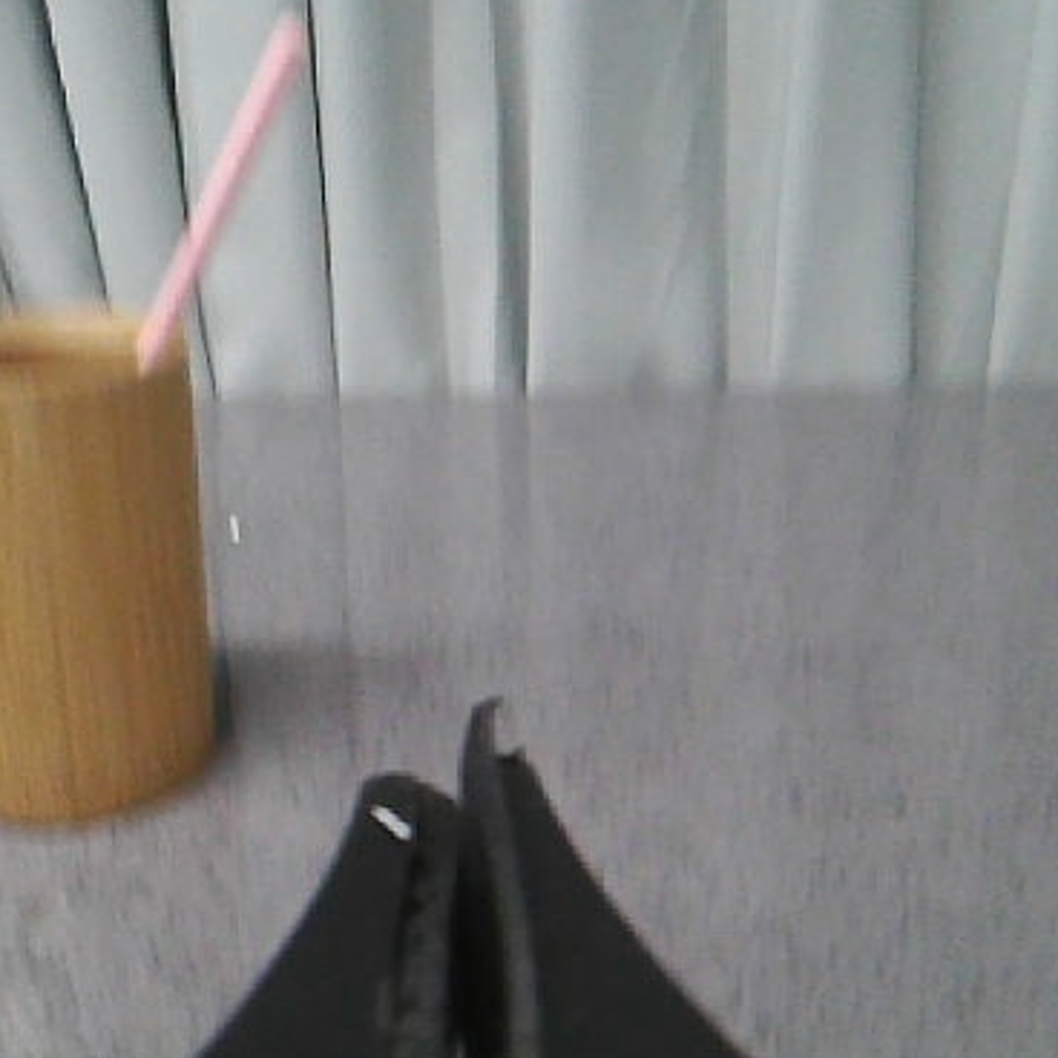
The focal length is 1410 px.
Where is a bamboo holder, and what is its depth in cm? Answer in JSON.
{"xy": [53, 452], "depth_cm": 37.2}
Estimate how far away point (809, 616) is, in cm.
52.4
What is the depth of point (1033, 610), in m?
0.523
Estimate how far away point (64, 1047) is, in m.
0.327
